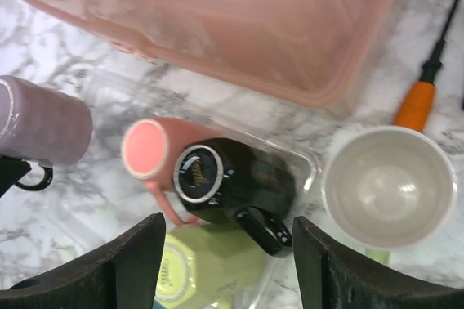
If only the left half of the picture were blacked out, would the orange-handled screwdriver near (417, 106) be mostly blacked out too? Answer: no
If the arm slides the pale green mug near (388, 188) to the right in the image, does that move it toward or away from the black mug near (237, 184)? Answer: away from
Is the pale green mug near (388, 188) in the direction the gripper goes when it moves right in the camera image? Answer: yes
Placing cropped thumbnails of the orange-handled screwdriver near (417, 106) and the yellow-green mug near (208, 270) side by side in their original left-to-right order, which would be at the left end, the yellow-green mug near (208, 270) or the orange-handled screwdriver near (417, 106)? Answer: the yellow-green mug
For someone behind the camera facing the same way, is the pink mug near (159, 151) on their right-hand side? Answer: no
